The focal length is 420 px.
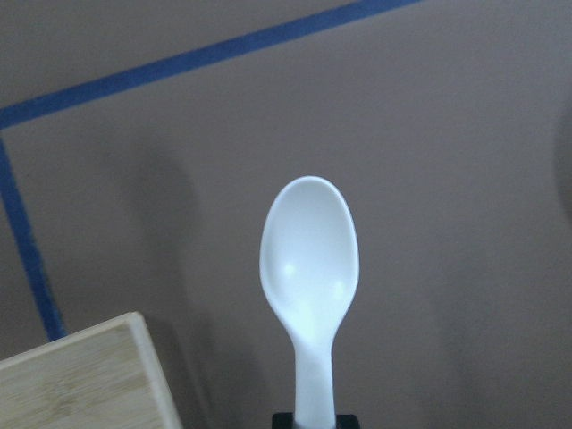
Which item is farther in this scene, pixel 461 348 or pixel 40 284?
pixel 461 348

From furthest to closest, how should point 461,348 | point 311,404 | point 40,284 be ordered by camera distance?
point 461,348 → point 40,284 → point 311,404

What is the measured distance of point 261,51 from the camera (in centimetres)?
23.9

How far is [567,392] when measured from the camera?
0.259 m

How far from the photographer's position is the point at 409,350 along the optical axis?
9.72 inches

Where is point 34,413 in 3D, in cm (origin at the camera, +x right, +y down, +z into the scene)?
(-12.7, 9.9, 20.8)

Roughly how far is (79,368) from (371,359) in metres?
0.159

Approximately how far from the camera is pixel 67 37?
22.8 cm

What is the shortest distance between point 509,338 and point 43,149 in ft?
0.961

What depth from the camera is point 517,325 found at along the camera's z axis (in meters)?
0.255

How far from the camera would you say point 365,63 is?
24.5 cm

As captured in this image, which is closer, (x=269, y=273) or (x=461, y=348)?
(x=269, y=273)

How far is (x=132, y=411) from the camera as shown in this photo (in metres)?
0.214

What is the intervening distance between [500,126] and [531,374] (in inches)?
6.07

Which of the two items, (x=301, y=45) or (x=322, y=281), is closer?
(x=322, y=281)

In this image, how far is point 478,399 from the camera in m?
0.252

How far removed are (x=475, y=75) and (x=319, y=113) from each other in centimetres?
10.1

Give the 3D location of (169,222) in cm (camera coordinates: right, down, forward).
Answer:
(-6.5, 0.3, 23.2)

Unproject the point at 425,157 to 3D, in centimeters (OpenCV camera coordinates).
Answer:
(8.3, -3.5, 24.9)

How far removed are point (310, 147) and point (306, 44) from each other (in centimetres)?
6.0

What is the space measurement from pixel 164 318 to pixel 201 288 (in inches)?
1.03

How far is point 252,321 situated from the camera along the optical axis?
0.236 metres

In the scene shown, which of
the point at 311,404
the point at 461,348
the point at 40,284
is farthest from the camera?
the point at 461,348
